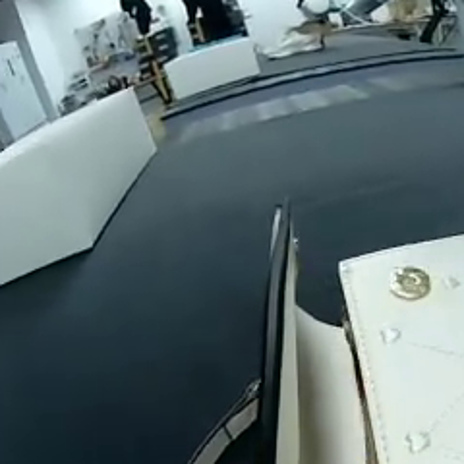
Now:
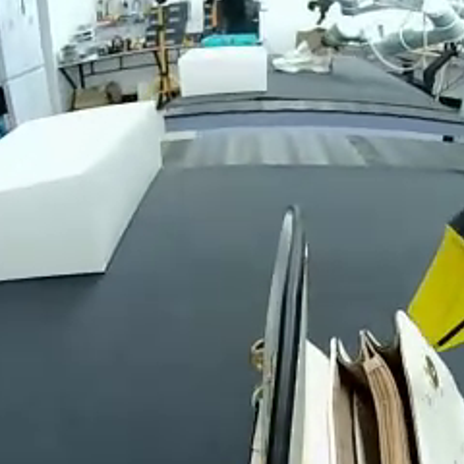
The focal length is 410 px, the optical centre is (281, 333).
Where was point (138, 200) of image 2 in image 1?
[130, 180]
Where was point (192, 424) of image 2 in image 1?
[179, 372]
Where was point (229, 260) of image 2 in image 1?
[226, 201]
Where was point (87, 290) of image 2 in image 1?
[76, 268]
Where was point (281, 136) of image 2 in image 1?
[277, 99]
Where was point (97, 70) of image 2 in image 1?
hidden
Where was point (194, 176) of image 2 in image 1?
[189, 148]
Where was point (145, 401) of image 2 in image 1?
[126, 358]
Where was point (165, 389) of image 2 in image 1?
[149, 340]
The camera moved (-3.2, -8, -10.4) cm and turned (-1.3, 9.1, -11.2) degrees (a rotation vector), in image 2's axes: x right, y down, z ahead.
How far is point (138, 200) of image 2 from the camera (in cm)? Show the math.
In image 1: (130, 180)
Lens distortion: too large to triangulate
Depth ≈ 65.0 cm
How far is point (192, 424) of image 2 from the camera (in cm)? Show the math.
In image 1: (179, 372)
Lens distortion: small
Corrected for the turn = (179, 372) rotated by (1.3, -9.1, 11.2) degrees = (102, 336)
Parallax in x = 102 - 192 = -90 px
Pixels from centre = 102 - 281 = -179 px
Depth = (focal length · move right - pixels from centre · move ahead) / parallax = (410 · (-3.2) - (-179) · (-10.4)) / (-90) = (-1312 - 1861.6) / (-90) = -3173.6 / (-90) = 35.3 cm
